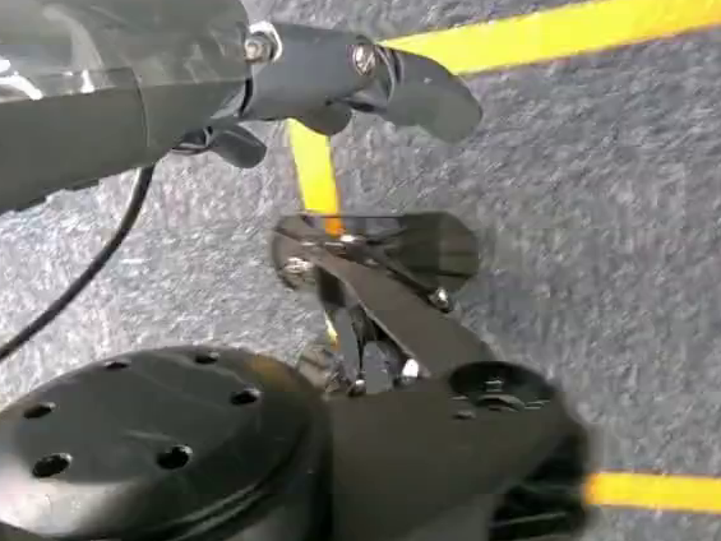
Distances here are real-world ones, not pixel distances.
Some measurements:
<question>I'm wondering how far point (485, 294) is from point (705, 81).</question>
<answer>Around 146 millimeters, point to point.</answer>
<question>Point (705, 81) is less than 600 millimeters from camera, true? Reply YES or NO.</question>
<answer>YES</answer>
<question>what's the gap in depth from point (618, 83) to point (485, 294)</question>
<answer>It's 49 millimeters farther away.</answer>
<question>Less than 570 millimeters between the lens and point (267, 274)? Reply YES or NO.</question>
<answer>YES</answer>
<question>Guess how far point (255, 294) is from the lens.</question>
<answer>It's roughly 366 millimeters from the lens.</answer>
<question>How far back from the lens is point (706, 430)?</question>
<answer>The depth is 317 millimeters.</answer>
